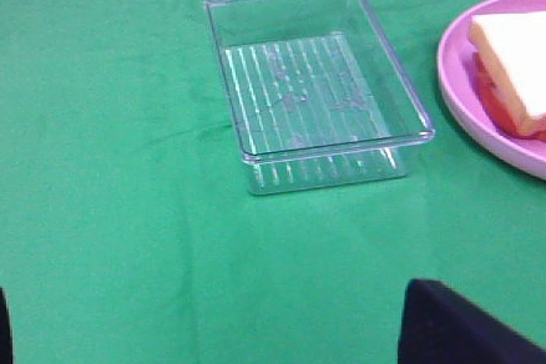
Seen from the wrist camera, the sandwich is offset from the fingertips by 25.2 centimeters to the right.
Seen from the wrist camera, the tray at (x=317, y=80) is offset from the fingertips by 10.3 centimeters to the right.
Projected onto the approach axis, the distance from the fingertips to the sandwich comes to 34.0 centimeters.
The axial distance from the jaws to the tray is 41.3 centimeters.
